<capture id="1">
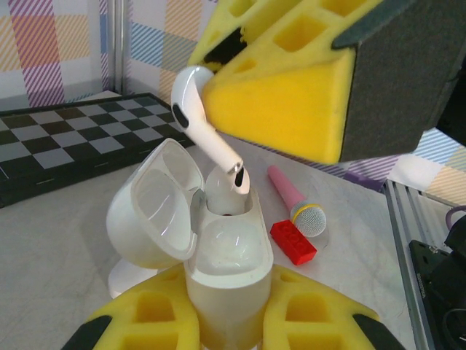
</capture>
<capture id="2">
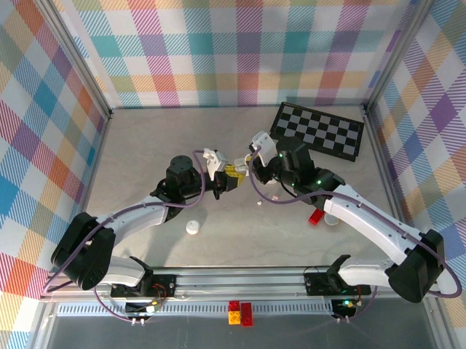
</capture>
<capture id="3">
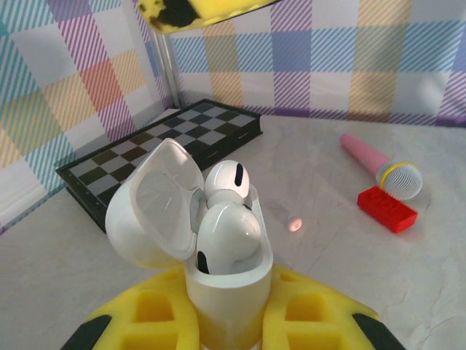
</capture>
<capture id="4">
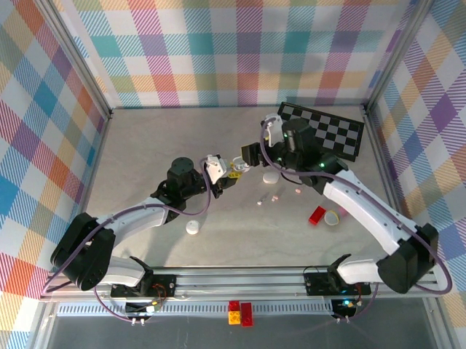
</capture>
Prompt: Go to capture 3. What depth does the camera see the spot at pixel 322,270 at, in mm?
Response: 322 millimeters.

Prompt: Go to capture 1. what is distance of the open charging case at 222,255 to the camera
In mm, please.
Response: 64 millimeters.

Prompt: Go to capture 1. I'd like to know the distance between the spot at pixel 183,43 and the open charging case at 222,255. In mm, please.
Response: 717 millimeters.

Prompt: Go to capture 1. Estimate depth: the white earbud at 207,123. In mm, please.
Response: 78 millimeters.

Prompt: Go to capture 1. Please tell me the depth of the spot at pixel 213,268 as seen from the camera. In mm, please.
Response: 61 millimeters.

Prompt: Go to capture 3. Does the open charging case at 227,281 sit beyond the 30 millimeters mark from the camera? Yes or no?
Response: Yes.

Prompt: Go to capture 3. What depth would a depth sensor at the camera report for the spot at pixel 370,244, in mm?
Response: 341 millimeters.

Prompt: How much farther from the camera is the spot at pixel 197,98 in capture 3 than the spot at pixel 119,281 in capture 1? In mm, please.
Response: 533 millimeters.

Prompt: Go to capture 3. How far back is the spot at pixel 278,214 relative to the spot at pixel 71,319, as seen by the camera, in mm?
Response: 86 millimeters.

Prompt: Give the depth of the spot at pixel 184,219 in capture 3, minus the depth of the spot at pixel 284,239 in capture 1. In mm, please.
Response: -328 millimeters.

